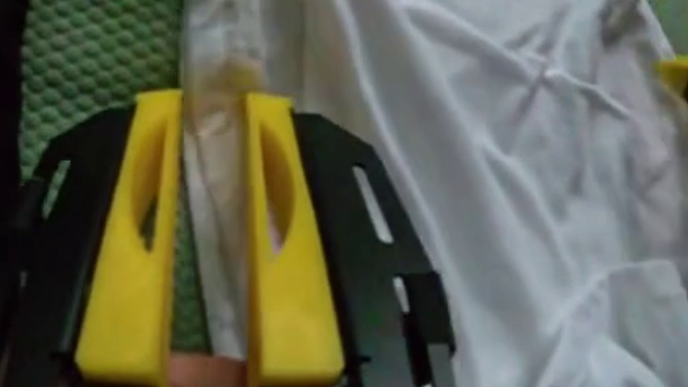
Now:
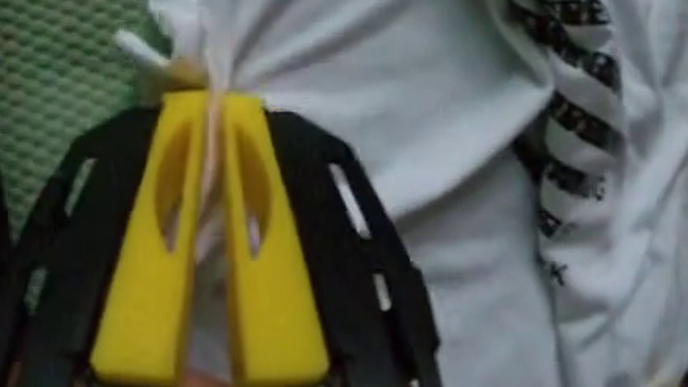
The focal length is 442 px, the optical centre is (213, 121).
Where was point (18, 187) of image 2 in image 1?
out of view
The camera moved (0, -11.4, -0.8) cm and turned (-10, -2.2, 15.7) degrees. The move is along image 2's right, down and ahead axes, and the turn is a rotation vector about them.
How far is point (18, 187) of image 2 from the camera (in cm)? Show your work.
Same point in image 1: out of view, so can't triangulate
Estimated depth ≈ 17.4 cm
